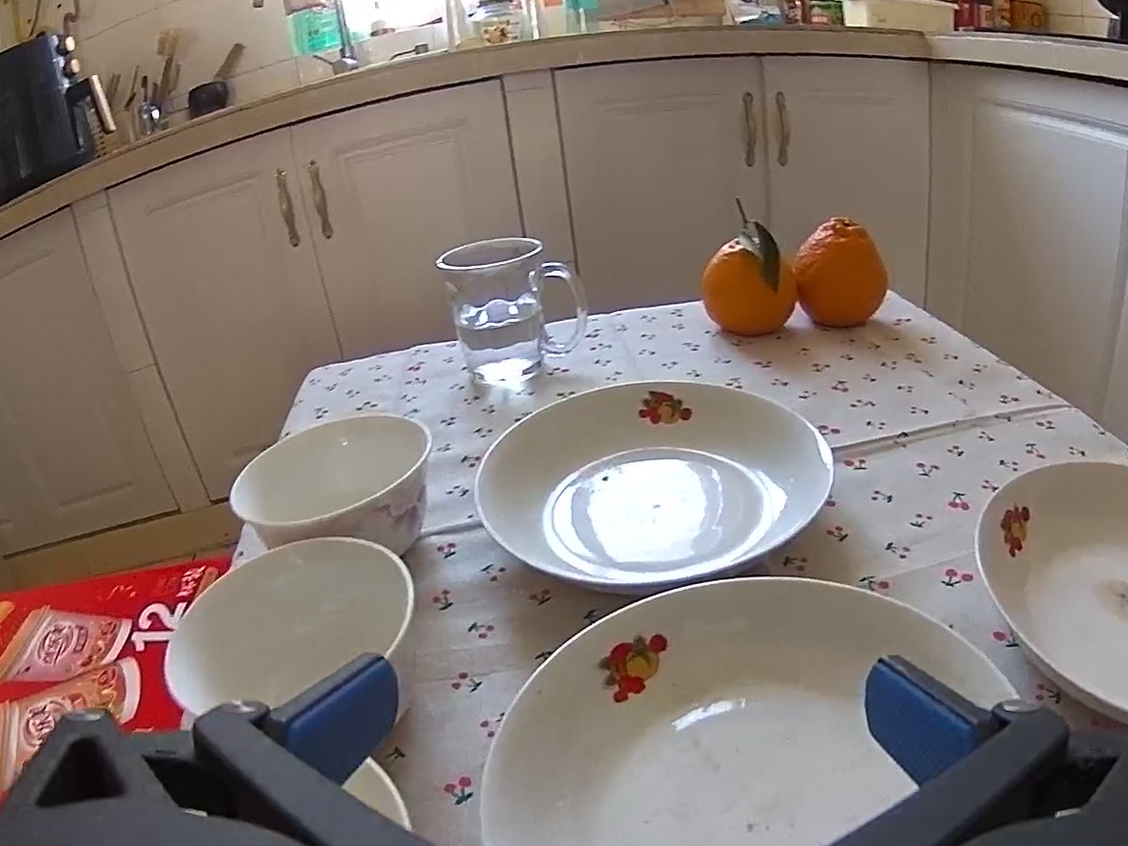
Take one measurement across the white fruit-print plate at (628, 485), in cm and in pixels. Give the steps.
True size ~ 17.9 cm
Edge pixels: (475, 487), (829, 487)
Size in the image = 829 - 475 = 354 px
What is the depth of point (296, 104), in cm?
96.4
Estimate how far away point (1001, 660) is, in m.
0.275
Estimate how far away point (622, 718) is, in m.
0.262
